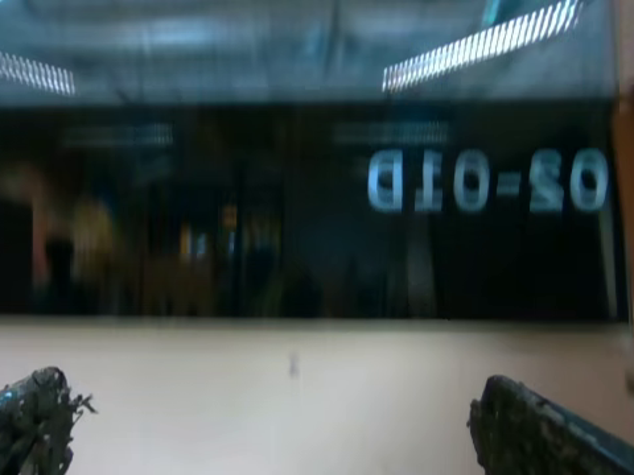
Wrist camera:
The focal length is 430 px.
How far back from the lens is pixel (184, 123)?
=> 30.8 inches.
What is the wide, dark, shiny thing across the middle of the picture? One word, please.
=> Window
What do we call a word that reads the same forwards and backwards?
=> It is called a palindrome.
Depth check: is pixel (98, 407) in front of pixel (527, 151) from the camera's point of view? Write 1 for yes and 0 for no.
=> 1
Tell me how far into the scene pixel (564, 151) sits, measured from the camera.
=> The depth is 32.1 inches.
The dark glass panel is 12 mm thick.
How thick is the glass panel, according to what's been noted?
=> 12 mm
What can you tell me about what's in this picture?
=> A wide dark glass panel with faint reflections and mirrored characters sits above a pale surface, with two dark, rough-looking gripper fingers poking in at the bottom corners.
Let me know the depth of the pale wall at (281, 383).
=> Roughly 28.4 inches.
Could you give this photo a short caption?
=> A blurry indoor view of a dark window with reversed lettering above a pale wall.
